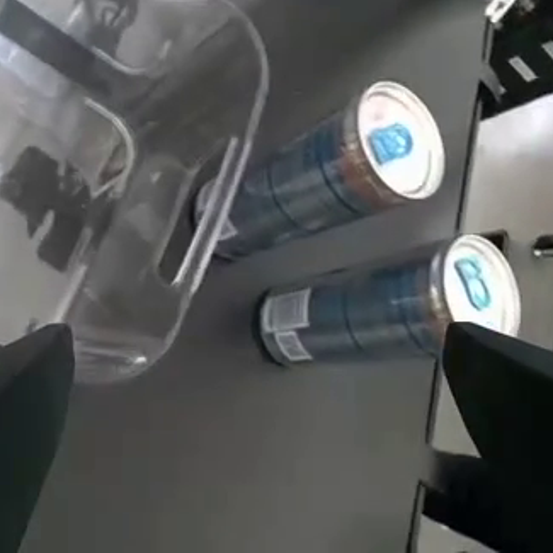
Input: For this image, determine the depth of the silver-topped soda can at (353,315). (in inches) Reply in plain English.
Output: Depth: 10.7in.
Input: Length of the silver-topped soda can at (353,315) (longest side) in inches? Reply in plain English.
Output: It's about 5.5in long.
Input: Is the width of the silver-topped soda can at (353,315) above 1in? (Y/N)
Output: Y
